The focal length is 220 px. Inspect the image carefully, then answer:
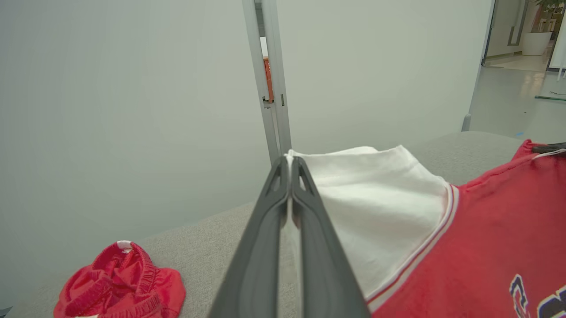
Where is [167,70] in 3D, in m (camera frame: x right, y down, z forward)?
(-0.281, -0.199, 0.523)

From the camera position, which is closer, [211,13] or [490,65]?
[211,13]

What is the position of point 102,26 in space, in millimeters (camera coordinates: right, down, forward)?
(-390, -271, 448)

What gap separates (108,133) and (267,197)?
2.037 ft

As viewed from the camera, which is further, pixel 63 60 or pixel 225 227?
pixel 63 60

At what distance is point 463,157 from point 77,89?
872 millimetres

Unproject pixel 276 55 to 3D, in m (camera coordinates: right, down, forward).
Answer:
(-0.018, -0.266, 0.599)

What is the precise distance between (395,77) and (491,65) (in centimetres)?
392.3

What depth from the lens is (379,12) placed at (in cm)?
66.3

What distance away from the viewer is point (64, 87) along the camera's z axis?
0.460 meters

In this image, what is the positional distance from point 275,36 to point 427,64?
62.1 cm

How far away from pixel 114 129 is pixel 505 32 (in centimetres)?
516.6

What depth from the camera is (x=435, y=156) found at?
482 mm

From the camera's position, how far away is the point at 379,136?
0.859m

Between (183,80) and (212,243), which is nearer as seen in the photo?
(212,243)

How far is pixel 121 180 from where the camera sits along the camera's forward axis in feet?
1.892

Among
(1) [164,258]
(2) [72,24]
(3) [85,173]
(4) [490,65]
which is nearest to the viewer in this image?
(1) [164,258]

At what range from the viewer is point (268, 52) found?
23.23 inches

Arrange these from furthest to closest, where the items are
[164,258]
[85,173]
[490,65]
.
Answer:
[490,65] > [85,173] > [164,258]

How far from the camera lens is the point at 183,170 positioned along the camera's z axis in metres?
0.630

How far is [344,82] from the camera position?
2.319ft

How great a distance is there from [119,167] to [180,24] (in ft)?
1.309

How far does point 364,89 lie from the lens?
74.9 cm
